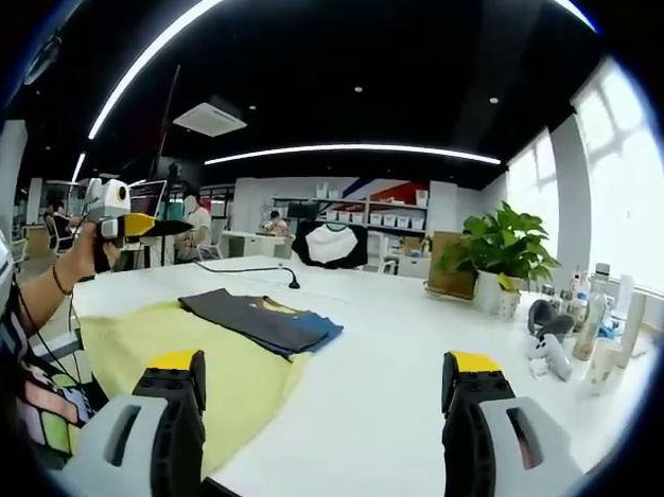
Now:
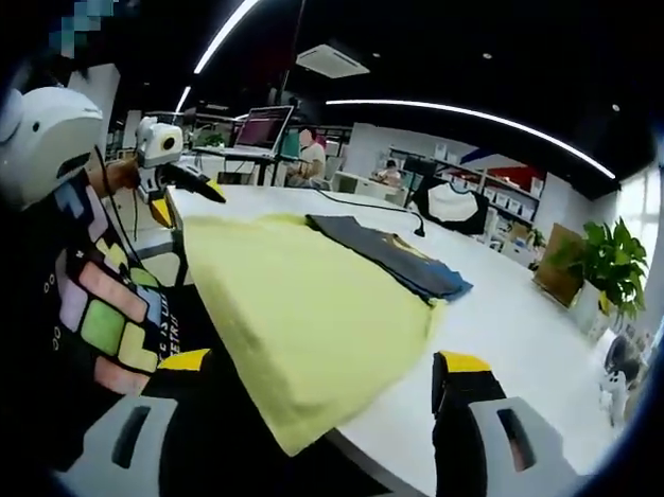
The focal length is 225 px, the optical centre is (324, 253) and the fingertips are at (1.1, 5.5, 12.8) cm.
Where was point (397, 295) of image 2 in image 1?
[258, 360]
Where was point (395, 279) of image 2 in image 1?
[257, 344]
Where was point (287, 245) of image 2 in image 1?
[162, 333]
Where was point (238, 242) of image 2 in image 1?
[123, 338]
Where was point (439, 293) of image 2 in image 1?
[298, 347]
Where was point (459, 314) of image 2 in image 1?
[326, 360]
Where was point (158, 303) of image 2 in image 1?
[82, 401]
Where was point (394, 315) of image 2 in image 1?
[252, 381]
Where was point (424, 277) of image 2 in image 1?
[286, 335]
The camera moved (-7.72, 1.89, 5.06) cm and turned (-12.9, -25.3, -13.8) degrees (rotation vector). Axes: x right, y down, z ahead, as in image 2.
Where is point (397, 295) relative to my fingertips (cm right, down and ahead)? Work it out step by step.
Match in image 1: (258, 360)
Lens distortion: too large to triangulate
Depth by eye: about 27.3 cm
Right of the camera: about 9.3 cm
Down from the camera: about 5.3 cm
Offset = (right, down, depth) - fingertips = (9.3, 5.3, 27.3) - (1.1, 5.5, 12.8) = (8.2, -0.2, 14.5) cm
Would the fingertips close on that exact spot? no
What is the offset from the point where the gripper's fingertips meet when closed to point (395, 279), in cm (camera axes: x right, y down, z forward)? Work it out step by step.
Match in image 1: (257, 344)
Lens distortion: too large to triangulate
Depth by eye: about 31.4 cm
Right of the camera: about 10.3 cm
Down from the camera: about 3.7 cm
Offset = (right, down, depth) - fingertips = (10.3, 3.7, 31.4) - (1.1, 5.5, 12.8) = (9.2, -1.8, 18.6) cm
Would the fingertips close on that exact spot? no
